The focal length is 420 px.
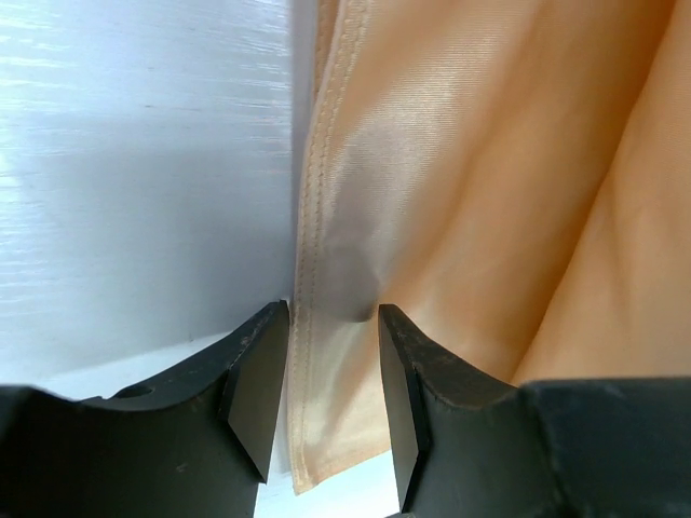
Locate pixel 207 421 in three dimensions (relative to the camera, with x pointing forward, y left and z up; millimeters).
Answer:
(71, 24, -27)

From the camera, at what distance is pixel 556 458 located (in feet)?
0.106

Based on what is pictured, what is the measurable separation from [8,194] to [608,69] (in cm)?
18.7

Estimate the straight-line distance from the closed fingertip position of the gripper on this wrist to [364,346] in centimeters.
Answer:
3.1

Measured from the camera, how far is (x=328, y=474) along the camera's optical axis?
21.4 cm

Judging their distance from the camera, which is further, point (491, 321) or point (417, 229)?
point (491, 321)

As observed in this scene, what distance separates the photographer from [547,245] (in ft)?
0.599

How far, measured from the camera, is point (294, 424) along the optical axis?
0.582ft

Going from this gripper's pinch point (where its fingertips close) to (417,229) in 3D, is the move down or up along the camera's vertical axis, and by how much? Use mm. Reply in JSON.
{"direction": "up", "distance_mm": 29}

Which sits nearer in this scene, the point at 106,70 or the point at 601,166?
the point at 106,70

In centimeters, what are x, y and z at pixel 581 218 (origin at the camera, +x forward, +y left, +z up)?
(18.0, -10.0, 2.0)

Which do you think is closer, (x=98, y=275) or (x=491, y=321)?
(x=98, y=275)

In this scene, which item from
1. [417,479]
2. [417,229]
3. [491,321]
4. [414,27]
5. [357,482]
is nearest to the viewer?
[417,479]

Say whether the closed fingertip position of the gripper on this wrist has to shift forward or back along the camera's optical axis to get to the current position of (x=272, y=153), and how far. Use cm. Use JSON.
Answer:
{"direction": "back", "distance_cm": 3.3}

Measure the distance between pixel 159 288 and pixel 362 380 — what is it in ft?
0.311

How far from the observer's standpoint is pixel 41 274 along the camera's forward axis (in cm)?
10.9

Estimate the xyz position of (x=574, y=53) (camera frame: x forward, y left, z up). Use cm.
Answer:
(14.1, -7.7, 7.2)

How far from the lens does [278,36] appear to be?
0.101 meters

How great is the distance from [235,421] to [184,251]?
57mm

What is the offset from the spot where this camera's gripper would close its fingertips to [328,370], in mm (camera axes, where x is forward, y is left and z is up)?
(20, 2, -26)

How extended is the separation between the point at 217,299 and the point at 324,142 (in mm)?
60

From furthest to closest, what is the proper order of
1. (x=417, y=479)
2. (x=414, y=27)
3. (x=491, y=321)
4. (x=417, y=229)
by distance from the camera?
(x=491, y=321) → (x=417, y=229) → (x=414, y=27) → (x=417, y=479)

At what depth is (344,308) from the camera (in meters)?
0.155

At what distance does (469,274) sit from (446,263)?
0.015 meters

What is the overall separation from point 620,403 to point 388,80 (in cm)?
10.5

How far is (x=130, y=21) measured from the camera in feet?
0.290

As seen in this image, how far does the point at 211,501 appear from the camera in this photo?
0.076 m
